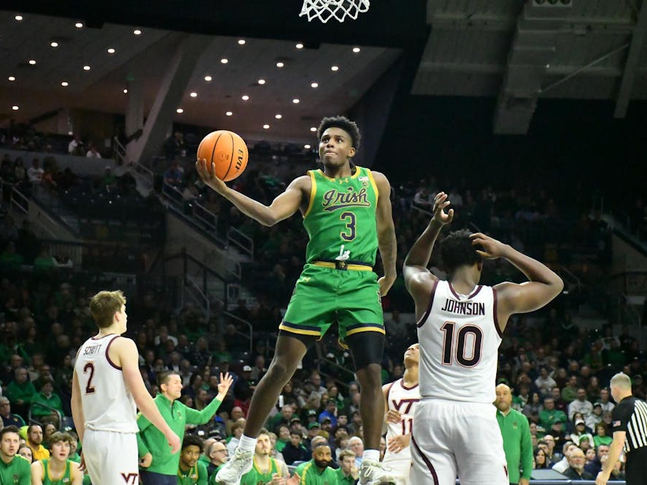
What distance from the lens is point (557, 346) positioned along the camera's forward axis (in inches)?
879

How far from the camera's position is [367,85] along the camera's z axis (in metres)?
29.6

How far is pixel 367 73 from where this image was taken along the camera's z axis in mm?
28440

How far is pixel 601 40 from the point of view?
2682cm

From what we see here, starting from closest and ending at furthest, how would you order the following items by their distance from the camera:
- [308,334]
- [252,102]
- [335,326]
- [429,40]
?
[308,334] → [335,326] → [429,40] → [252,102]

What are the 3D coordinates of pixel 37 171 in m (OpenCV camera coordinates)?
(-7.31, -1.82, 25.92)

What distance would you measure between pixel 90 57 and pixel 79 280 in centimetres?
989

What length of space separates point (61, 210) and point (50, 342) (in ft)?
19.5

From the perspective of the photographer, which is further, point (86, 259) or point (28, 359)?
point (86, 259)

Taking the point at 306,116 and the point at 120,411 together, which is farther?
the point at 306,116

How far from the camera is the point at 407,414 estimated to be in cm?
866

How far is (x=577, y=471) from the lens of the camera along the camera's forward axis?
561 inches

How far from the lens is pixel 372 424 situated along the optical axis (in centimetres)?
635

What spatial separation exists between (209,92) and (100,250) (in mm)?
10547

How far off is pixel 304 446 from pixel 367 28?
1228cm

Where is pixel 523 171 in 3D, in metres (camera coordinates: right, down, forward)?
(5.95, -2.10, 29.98)

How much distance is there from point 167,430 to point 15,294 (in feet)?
44.2

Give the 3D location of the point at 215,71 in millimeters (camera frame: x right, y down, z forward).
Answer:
(-3094, -4880, 28883)

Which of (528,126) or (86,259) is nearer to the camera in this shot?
(86,259)

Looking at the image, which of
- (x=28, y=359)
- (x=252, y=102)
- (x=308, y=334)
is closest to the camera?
(x=308, y=334)

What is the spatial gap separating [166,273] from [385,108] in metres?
8.74

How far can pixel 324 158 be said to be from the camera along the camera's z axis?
6778 millimetres

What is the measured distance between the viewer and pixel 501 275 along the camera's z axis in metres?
22.5
